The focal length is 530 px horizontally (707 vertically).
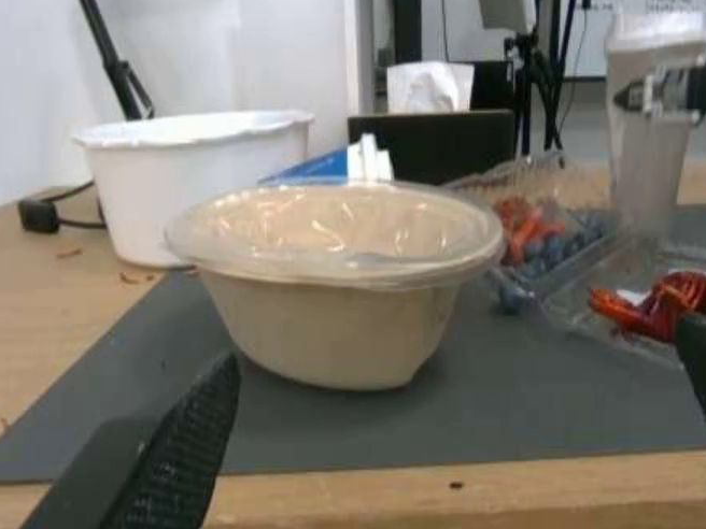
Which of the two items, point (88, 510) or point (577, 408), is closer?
point (88, 510)

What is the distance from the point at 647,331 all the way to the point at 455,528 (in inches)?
7.13

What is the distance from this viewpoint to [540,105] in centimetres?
265.7

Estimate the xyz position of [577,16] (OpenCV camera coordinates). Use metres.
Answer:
(1.062, -0.879, 2.415)

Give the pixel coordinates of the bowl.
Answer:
(335, 276)

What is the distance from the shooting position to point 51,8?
0.84 m

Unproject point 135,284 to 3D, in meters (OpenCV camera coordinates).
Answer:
(-0.190, 0.014, 0.483)

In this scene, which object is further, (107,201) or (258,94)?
(258,94)

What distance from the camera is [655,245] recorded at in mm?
456

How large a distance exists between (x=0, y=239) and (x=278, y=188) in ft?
1.42

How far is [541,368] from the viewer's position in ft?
0.99

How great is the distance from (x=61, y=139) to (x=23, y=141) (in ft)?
0.20

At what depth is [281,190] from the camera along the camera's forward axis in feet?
1.29

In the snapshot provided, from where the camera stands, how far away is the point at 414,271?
23.7 cm

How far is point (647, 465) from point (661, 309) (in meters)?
0.13

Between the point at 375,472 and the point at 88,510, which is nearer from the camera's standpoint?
the point at 88,510

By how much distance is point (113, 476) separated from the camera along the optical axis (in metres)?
0.08

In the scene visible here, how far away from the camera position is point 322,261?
23.8 centimetres
